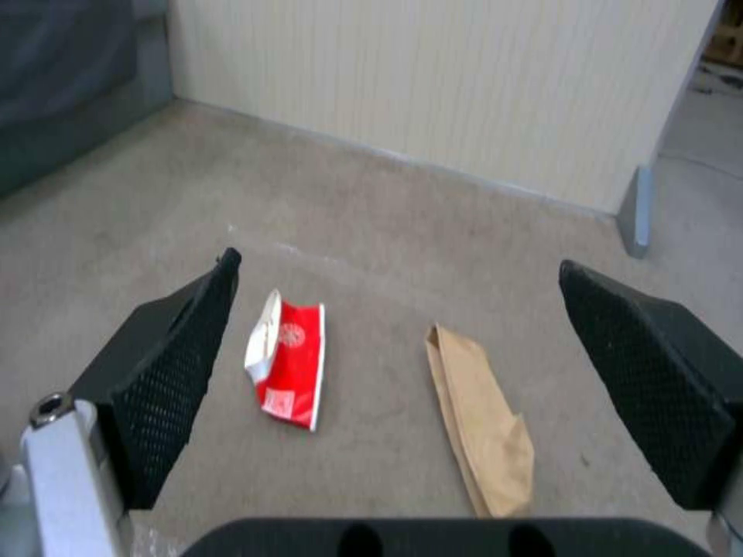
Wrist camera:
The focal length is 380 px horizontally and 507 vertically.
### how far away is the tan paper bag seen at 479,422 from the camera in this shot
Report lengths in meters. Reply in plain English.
The distance between the lens and the tan paper bag seen at 479,422 is 0.447 m.

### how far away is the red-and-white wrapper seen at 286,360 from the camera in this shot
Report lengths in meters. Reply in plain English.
The distance between the lens and the red-and-white wrapper seen at 286,360 is 0.501 m.

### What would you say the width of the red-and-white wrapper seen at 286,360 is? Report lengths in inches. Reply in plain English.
A gripper closing on the red-and-white wrapper seen at 286,360 needs an opening of about 4.1 in.

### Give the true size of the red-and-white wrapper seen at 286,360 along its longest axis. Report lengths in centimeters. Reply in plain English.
The maximum extent of the red-and-white wrapper seen at 286,360 is roughly 15.5 cm.

